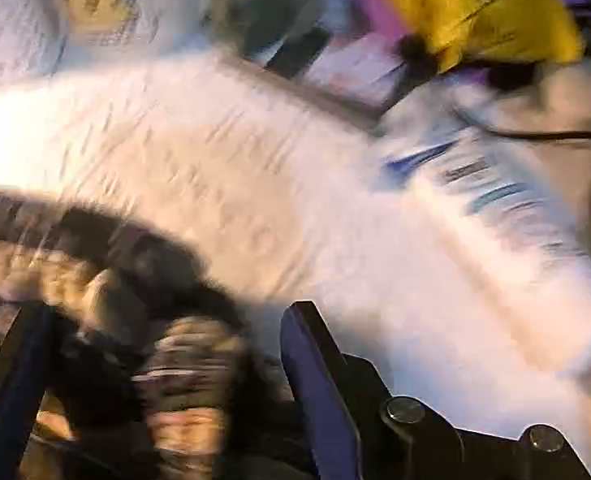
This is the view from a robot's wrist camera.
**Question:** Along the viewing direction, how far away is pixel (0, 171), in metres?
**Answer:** 0.213 m

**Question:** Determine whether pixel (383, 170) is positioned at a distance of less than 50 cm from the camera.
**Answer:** yes

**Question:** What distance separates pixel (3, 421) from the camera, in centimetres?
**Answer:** 7.1 cm

